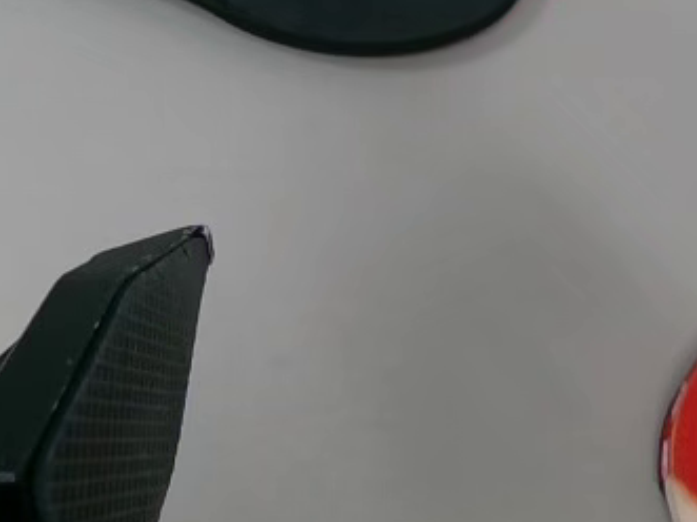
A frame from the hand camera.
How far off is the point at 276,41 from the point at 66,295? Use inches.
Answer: ~10.8 inches
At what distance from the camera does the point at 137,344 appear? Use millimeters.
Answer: It's about 81 millimeters away.
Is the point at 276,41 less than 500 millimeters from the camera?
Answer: Yes
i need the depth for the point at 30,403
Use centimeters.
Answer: 6.7 centimeters or so.
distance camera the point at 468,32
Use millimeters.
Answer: The camera is 344 millimeters from the point at 468,32.
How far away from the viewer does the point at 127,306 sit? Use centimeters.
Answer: Close to 7.9 centimeters.
